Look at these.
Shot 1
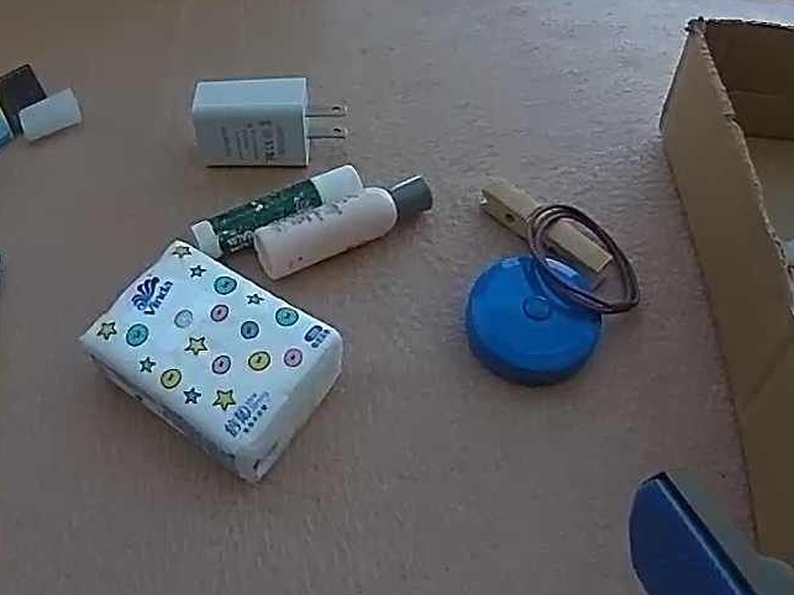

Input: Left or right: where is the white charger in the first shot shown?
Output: left
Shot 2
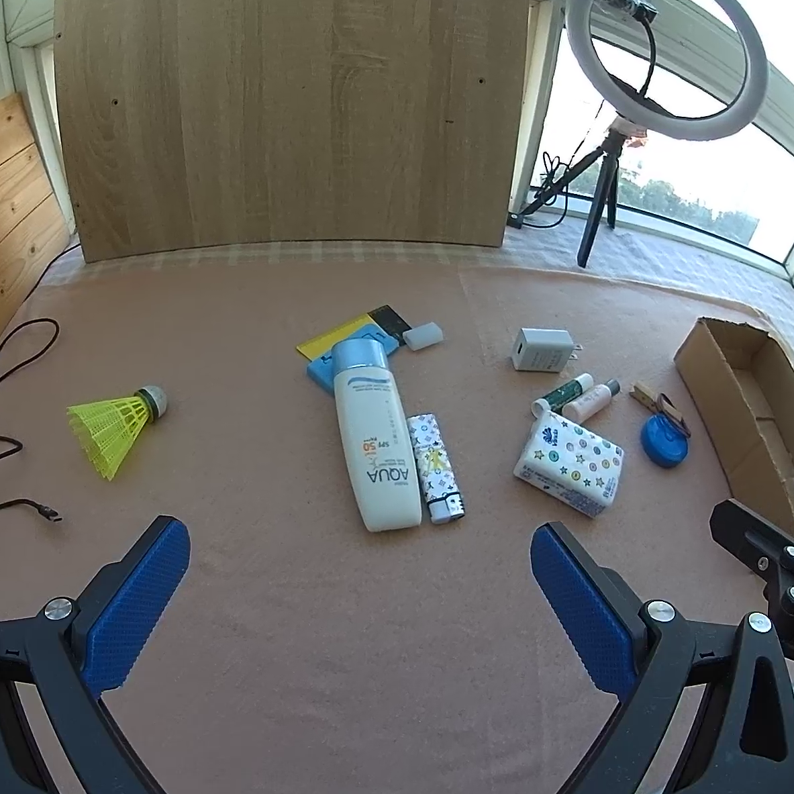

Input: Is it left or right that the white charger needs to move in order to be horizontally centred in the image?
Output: left
